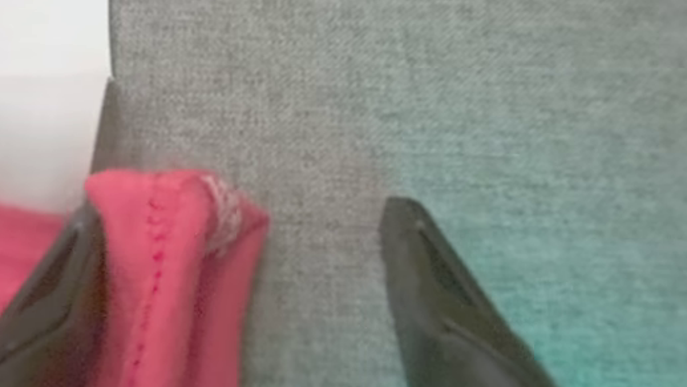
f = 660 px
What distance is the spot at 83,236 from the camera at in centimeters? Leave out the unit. 8.9
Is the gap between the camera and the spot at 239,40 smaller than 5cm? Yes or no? No.
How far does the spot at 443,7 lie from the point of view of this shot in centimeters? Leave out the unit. 12.5
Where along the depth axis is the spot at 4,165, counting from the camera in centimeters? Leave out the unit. 9.5
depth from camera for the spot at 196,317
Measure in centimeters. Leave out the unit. 9.2
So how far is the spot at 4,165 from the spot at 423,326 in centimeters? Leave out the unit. 6.6
